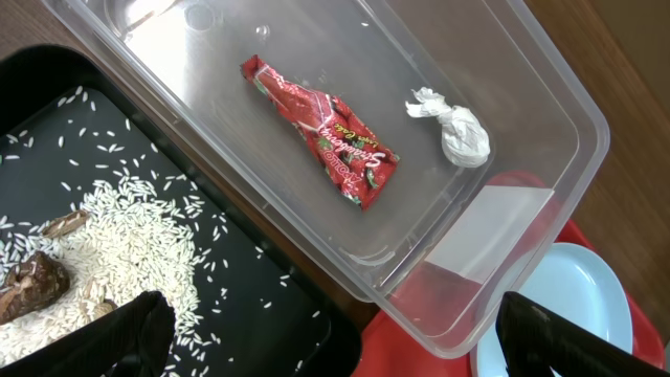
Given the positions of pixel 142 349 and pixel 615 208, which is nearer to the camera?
pixel 142 349

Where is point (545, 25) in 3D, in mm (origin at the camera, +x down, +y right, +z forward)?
(-168, 216, 344)

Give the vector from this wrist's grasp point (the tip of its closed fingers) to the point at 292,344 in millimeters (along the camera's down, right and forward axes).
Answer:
(81, -31, 156)

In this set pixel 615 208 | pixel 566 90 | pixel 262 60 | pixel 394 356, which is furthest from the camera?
pixel 615 208

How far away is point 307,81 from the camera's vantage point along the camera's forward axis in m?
0.262

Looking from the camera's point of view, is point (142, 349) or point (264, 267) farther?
point (264, 267)

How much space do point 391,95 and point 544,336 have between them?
23.5 cm

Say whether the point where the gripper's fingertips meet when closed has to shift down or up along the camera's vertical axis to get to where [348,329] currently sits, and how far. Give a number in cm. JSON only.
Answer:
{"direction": "down", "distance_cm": 6.5}

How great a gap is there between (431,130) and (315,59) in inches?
4.48

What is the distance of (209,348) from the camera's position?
234 mm

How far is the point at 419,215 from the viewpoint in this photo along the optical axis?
28.6cm

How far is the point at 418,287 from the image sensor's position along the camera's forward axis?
0.246 m

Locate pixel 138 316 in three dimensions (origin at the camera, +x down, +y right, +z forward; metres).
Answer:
(0.030, -0.047, 0.081)

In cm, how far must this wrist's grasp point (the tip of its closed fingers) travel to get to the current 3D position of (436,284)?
15.6

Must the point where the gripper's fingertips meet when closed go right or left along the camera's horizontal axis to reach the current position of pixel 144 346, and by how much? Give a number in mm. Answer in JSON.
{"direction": "left", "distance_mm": 46}

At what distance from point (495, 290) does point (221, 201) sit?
183 mm

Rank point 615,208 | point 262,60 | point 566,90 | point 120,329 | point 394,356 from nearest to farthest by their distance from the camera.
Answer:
point 120,329 → point 566,90 → point 262,60 → point 394,356 → point 615,208

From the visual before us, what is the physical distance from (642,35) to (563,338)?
0.472 m

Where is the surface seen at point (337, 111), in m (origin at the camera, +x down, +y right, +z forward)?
(-0.058, 0.001, 0.254)

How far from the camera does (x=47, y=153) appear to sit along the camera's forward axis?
21.1 centimetres

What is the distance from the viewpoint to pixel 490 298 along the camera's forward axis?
0.188 m

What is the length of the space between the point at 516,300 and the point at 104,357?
9.6 cm

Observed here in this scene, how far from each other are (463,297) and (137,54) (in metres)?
0.264

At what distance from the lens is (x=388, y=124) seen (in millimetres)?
280

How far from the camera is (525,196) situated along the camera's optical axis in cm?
23.1

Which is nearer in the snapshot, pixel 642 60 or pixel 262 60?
pixel 262 60

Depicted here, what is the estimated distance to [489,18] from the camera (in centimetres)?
21.5
